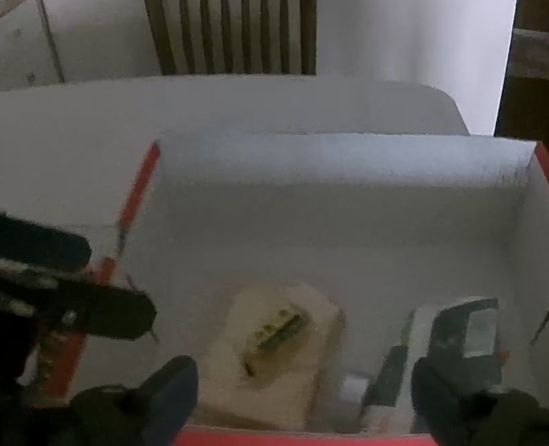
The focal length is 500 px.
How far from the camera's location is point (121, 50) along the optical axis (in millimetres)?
1343

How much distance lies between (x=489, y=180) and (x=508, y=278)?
8.2 cm

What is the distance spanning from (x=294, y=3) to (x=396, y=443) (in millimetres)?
1152

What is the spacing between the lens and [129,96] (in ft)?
2.11

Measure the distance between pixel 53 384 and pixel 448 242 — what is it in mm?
309

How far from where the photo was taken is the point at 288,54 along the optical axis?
1.23 m

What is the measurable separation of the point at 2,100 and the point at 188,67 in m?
0.69

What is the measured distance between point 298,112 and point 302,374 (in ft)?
1.17

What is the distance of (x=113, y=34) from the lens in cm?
131.0

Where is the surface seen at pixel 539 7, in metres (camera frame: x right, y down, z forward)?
(1.511, -1.277, 2.439)

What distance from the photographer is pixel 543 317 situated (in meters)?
0.30

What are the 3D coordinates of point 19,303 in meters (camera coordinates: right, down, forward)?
(-0.070, 0.021, 0.124)

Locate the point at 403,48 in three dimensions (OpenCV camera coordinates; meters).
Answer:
(0.333, -0.464, 1.240)

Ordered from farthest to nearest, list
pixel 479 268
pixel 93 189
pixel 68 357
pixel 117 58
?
pixel 117 58
pixel 93 189
pixel 479 268
pixel 68 357

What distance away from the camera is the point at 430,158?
341 mm

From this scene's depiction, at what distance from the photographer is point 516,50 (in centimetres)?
237.0

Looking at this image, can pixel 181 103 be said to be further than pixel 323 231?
Yes

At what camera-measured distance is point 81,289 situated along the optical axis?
15.1 centimetres

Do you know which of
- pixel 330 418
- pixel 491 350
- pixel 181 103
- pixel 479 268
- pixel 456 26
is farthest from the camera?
pixel 456 26

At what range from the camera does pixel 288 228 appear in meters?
0.40

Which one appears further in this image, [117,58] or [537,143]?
[117,58]

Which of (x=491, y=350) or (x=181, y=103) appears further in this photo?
(x=181, y=103)

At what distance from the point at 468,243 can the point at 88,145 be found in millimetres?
431
